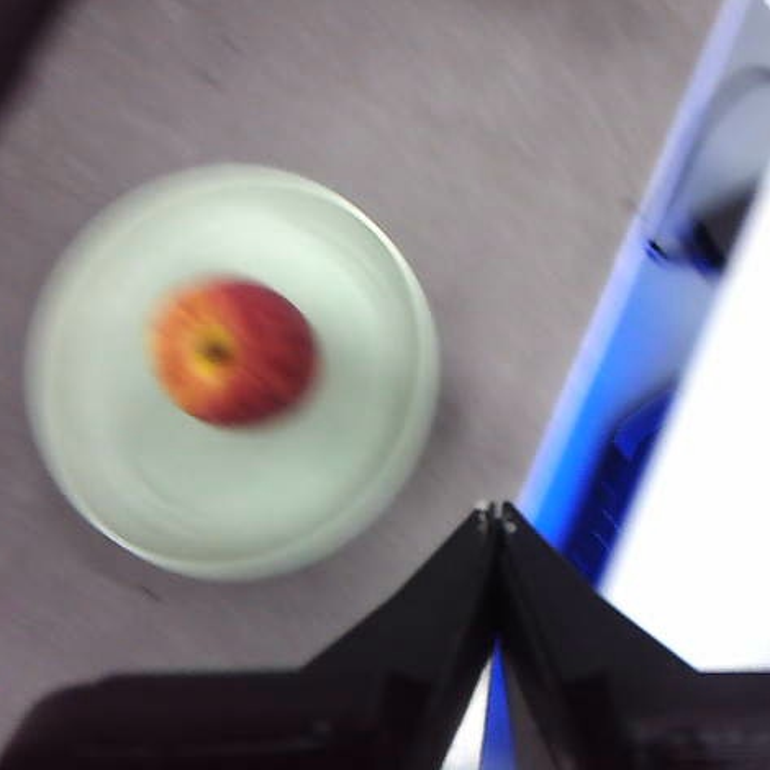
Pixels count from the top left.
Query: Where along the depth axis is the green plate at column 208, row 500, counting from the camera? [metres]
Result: Depth: 0.377 m.
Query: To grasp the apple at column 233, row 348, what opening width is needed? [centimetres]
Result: Around 7.3 cm across.
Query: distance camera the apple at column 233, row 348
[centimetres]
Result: Depth: 33.1 cm.
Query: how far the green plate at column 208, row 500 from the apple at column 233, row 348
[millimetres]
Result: About 93 mm apart.
